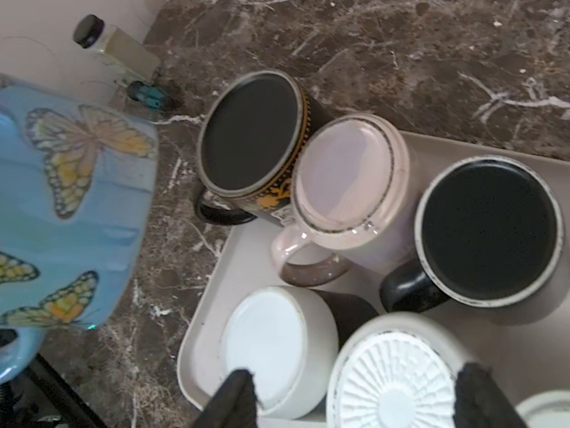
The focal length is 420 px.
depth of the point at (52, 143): 16.2cm
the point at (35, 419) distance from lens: 52.4cm
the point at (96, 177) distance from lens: 16.9cm
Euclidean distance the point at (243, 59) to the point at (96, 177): 41.2cm
